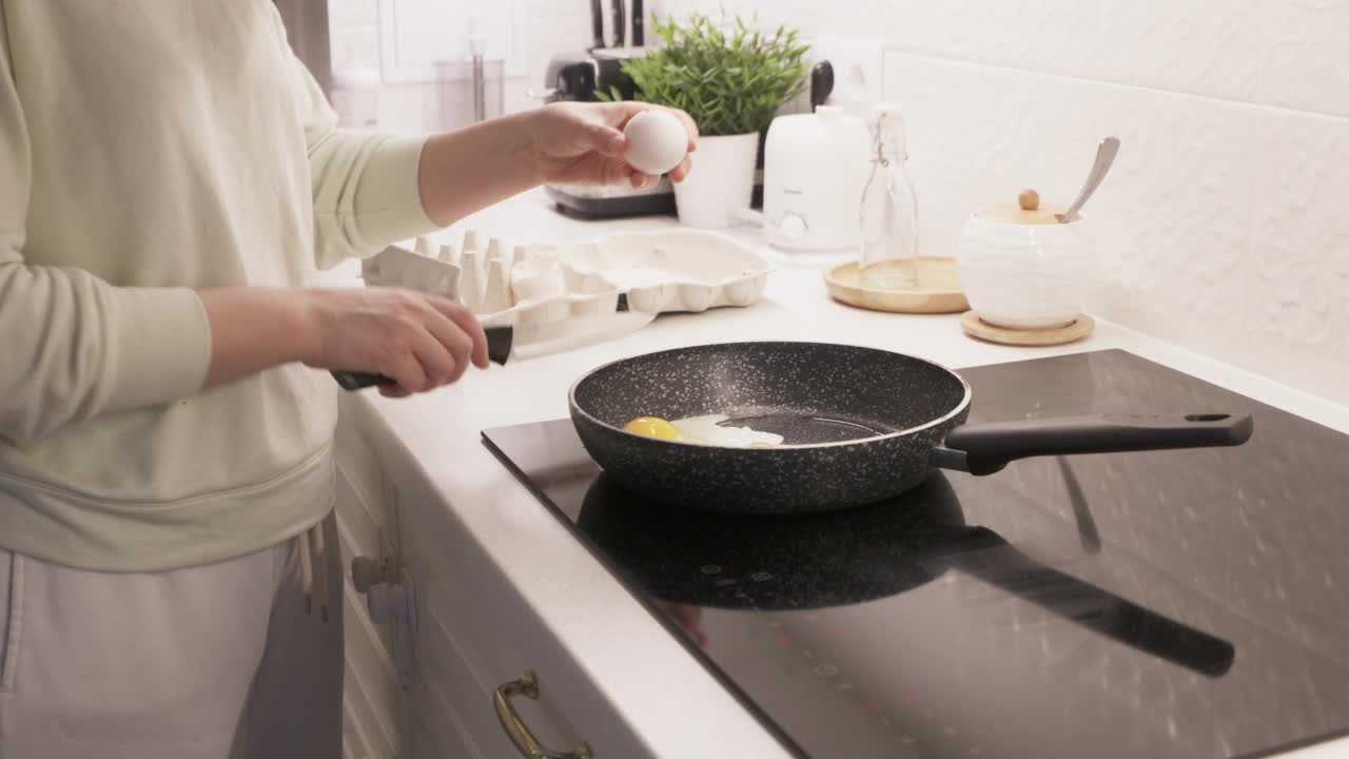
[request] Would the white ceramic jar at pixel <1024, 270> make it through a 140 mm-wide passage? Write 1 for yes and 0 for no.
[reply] 1
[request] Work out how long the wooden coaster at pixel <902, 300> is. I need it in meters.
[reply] 0.126
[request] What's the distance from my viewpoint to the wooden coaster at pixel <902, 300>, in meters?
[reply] 1.777
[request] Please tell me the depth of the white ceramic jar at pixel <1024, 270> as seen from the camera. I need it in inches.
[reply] 64.7
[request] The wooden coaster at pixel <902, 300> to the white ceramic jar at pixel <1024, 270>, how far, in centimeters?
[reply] 16.0
